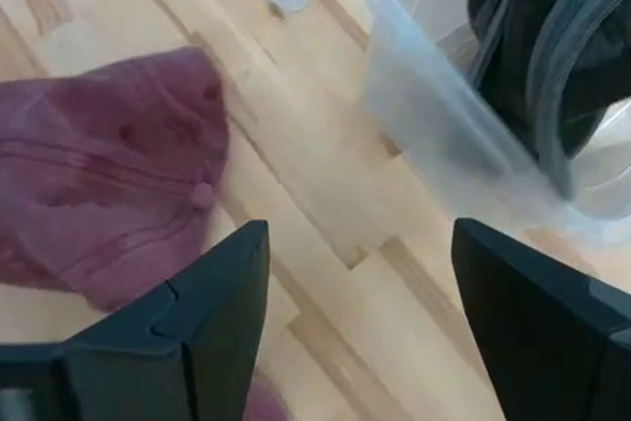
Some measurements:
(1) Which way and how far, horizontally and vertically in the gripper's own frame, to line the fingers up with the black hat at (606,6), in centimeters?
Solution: 9.8 centimeters right, 5.0 centimeters up.
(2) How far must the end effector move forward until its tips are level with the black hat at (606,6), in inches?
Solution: 3.9 inches.
